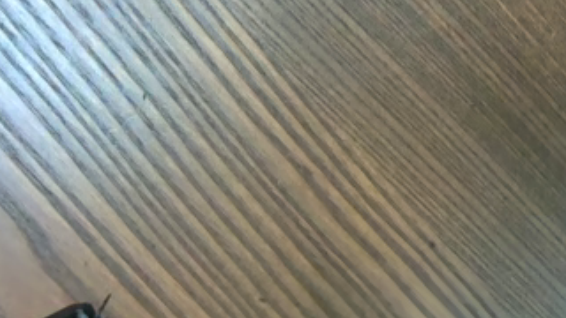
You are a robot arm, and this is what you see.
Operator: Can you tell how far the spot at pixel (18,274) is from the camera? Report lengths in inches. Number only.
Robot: 9.4
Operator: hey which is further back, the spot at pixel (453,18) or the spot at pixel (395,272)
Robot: spot at pixel (395,272)
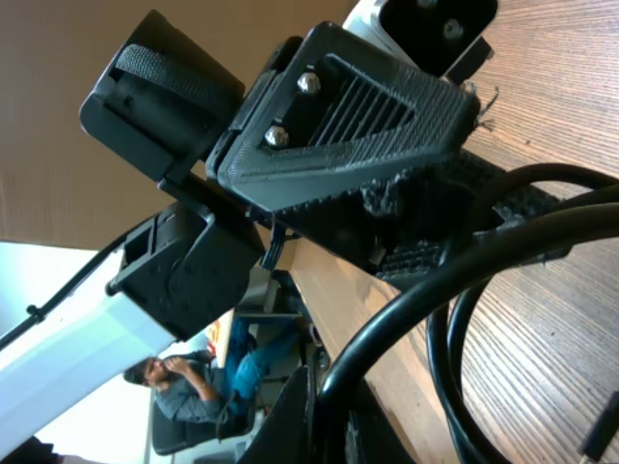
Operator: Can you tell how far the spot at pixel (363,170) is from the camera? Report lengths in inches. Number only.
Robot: 4.4
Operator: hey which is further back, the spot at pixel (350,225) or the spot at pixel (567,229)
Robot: spot at pixel (350,225)
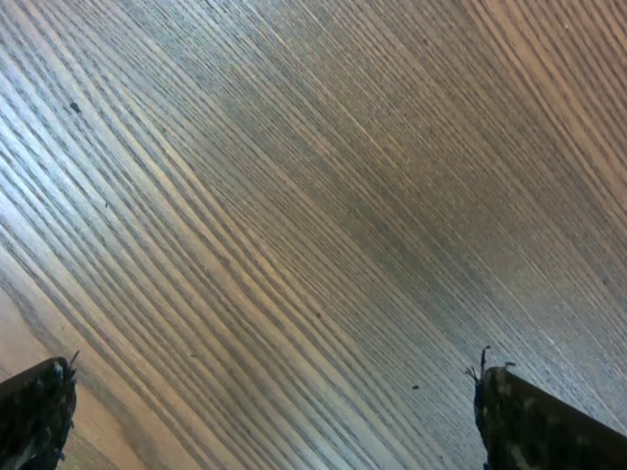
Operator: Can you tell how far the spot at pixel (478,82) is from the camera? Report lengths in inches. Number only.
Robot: 6.7
